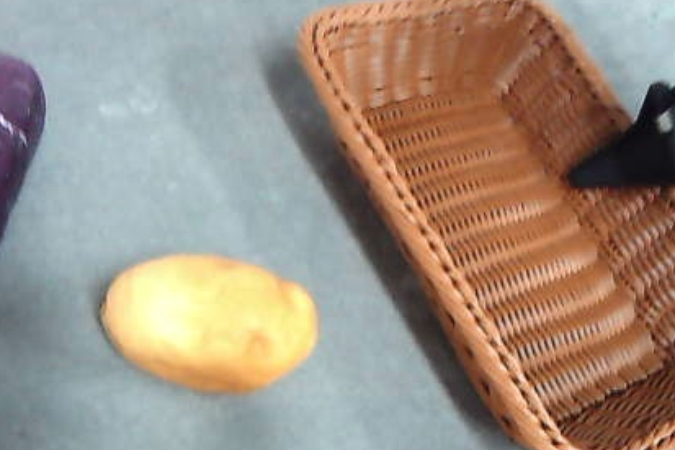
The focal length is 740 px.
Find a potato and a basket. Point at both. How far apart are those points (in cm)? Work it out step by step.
Potato: at (205, 321), depth ≈ 30.9 cm
Basket: at (605, 326), depth ≈ 45.7 cm
Difference across the image ≈ 21.3 cm
Depth difference = 45.7 - 30.9 = 14.8 cm
Distance = √(difference across the image² + depth difference²) = √(21.3² + 14.8²) = 25.9 cm
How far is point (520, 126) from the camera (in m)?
0.519
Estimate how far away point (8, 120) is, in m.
0.341
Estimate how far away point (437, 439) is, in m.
0.391
